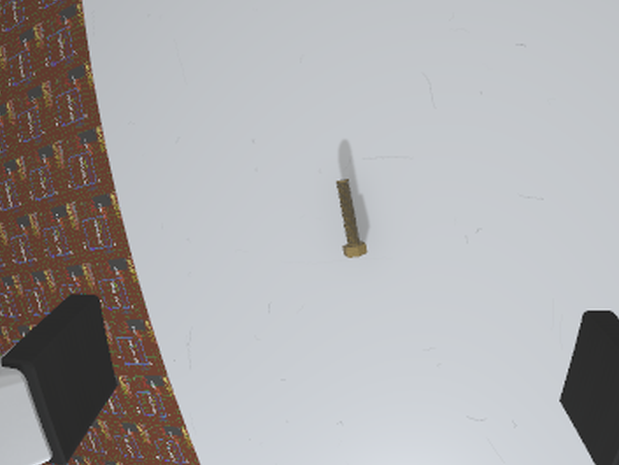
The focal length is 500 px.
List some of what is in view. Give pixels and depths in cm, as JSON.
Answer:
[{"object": "bolt", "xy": [349, 221], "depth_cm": 28.6}]

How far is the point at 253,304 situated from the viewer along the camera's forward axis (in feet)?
1.079

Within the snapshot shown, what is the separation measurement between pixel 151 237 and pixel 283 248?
10.0 centimetres

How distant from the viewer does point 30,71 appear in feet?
4.485

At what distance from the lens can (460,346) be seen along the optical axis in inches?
11.53

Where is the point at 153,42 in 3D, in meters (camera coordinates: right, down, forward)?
(-0.105, -0.127, 0.305)

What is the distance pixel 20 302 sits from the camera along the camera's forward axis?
1622 millimetres

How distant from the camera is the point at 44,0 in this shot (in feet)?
4.249

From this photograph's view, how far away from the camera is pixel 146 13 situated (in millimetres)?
302

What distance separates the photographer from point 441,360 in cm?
29.9

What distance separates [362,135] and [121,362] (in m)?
1.483

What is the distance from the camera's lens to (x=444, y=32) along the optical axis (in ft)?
0.831

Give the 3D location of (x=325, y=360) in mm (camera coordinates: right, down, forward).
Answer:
(10, 85, 323)
